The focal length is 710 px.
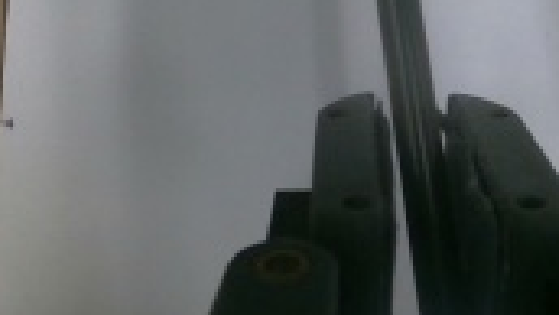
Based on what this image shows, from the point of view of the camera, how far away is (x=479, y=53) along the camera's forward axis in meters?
0.145

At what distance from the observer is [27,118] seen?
0.165 m

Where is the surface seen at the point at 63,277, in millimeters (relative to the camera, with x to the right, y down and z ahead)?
(-46, 26, 161)

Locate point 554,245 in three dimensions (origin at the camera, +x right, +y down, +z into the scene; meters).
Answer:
(0.028, 0.009, 0.071)

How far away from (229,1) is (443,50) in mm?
49

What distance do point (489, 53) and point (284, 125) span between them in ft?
0.151

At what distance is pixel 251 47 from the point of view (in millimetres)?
155

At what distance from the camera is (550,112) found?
141 millimetres

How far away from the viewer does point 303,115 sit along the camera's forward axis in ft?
0.499

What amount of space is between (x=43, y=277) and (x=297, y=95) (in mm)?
68

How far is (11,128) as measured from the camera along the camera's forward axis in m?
0.166

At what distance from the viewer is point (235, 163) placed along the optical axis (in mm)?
154

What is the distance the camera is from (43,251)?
0.534ft

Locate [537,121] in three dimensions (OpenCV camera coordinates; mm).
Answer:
(54, -7, 142)

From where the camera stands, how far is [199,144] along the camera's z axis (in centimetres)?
15.6
